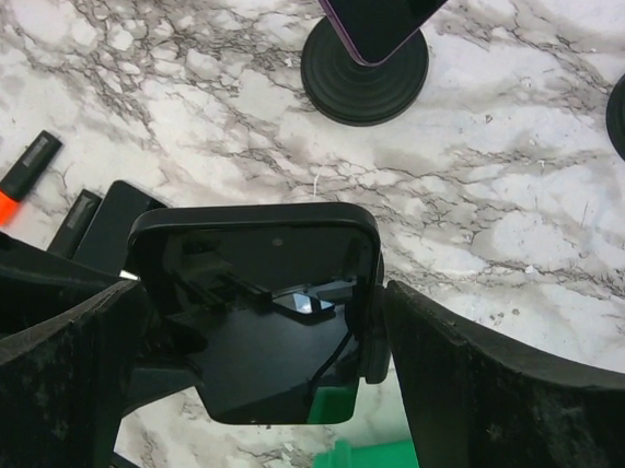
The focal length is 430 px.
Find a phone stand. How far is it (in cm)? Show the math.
Location: (358, 95)
Endpoints: (301, 66), (422, 83)
Apparent size = √((422 − 301)² + (83 − 66)²) = 122 px
Real size ≈ 10.7 cm
Distance = focal length × real size ÷ apparent size = 430 × 10.7 ÷ 122 = 37.7 cm
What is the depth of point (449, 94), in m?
0.376
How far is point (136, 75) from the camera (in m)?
0.422
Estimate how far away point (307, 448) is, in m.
0.370
